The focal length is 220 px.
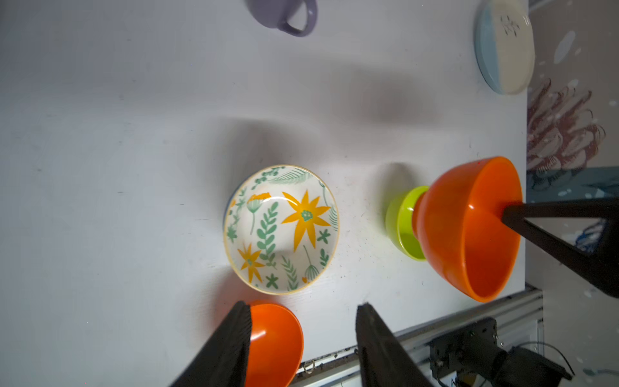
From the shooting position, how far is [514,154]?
529 millimetres

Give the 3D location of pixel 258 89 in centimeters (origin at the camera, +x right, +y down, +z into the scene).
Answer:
(-6.6, -12.9, 30.0)

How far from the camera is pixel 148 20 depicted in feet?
0.829

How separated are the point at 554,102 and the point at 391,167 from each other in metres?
0.528

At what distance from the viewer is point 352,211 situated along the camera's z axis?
35.7cm

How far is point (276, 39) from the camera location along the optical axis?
0.309 m

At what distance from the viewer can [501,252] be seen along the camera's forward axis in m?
0.204

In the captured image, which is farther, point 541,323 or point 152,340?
point 541,323

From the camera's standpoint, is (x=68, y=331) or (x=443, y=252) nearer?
(x=443, y=252)

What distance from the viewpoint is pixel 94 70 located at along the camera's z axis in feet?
0.771

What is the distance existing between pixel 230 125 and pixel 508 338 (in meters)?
0.762

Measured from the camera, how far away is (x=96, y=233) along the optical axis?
0.774 ft

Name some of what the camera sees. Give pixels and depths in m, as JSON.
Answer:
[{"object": "leaf-and-flower bowl", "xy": [281, 228], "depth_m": 0.263}]

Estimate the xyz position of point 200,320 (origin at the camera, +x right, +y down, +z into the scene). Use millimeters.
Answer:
(-133, 155, 275)

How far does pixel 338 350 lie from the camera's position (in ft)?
1.150

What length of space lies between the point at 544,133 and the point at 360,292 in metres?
0.640

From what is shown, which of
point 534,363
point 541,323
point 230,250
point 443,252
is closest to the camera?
point 443,252

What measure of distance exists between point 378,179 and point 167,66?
13.27 inches
